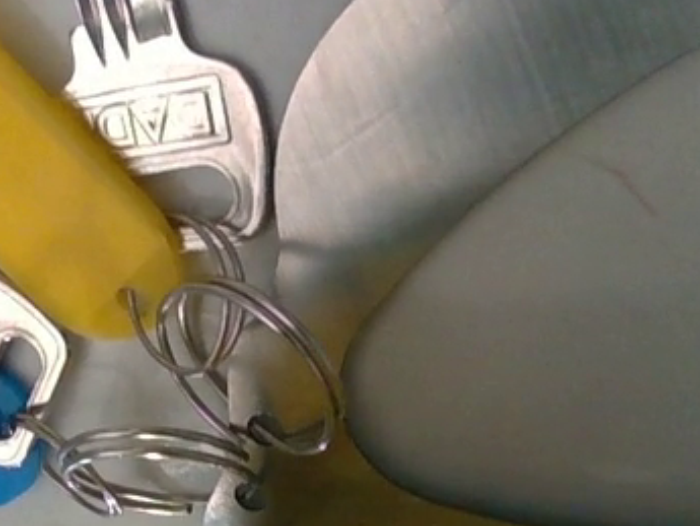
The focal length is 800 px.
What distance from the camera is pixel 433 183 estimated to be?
79 millimetres

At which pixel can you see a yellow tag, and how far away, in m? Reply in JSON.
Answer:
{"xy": [3, 151], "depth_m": 0.081}

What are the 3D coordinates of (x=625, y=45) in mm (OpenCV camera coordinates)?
(23, -18, 72)

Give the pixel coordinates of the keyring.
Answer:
(490, 70)

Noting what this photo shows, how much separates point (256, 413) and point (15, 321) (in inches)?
1.24

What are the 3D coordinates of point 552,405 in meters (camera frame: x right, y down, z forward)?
(0.021, 0.015, 0.085)

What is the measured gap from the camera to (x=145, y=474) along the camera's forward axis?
0.323 ft

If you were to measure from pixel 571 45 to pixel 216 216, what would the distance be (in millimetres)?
38

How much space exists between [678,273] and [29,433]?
7.6cm

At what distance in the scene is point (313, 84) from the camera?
0.08m

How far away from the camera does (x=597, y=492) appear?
0.09m

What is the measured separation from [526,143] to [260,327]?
1.31 inches

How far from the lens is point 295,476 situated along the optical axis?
93 mm

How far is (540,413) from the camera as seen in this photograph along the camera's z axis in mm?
85

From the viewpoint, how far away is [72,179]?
81 mm

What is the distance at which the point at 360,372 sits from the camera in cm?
8.7
